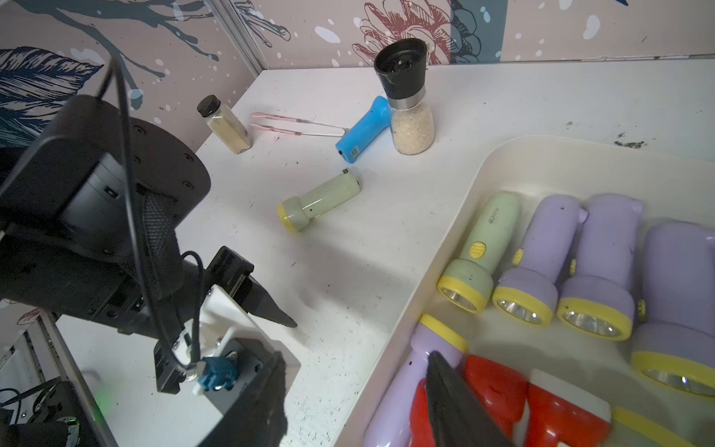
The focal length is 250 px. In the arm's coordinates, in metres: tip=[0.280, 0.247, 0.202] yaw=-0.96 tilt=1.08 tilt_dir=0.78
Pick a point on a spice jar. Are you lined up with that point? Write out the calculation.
Spice jar: pixel (400, 61)
Where the gripper would land if it went straight down: (410, 384)
Offset right in the image ≈ 0.036 m (as if seen from straight overhead; perspective puts the point's pixel left of the landing spot)
Offset up in the image ≈ 0.307 m
Image right, in the arm's axes = (cos(yaw), sin(yaw)) = (cos(-0.96), sin(-0.96)) = (0.574, -0.819)
Image up, in the arm's axes = (-sin(yaw), cos(yaw)) = (0.819, 0.574)
Move = offset right × image right + offset up × image up = 0.036 × (0.574, -0.819) + 0.307 × (0.819, 0.574) = (0.272, 0.147) m
New position = tip + move = (0.280, 0.247) + (0.272, 0.147) = (0.552, 0.394) m
Length of the move = √(0.272² + 0.147²) = 0.309 m
Lined up (within 0.02 m)? 0.309 ≥ 0.02, so no
